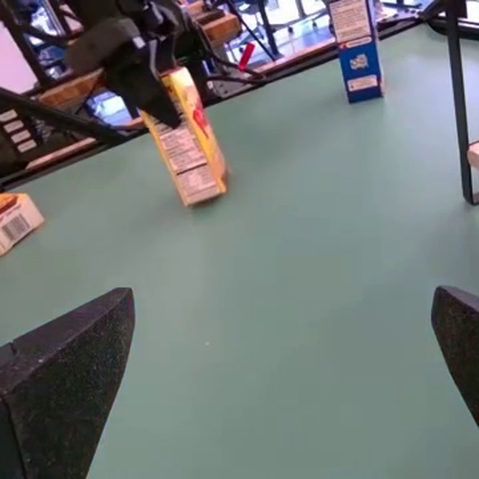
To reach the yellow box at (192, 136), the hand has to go left.
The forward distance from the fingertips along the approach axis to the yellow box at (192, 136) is 31.1 centimeters.
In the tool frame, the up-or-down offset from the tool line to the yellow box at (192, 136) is 0.3 centimeters up.
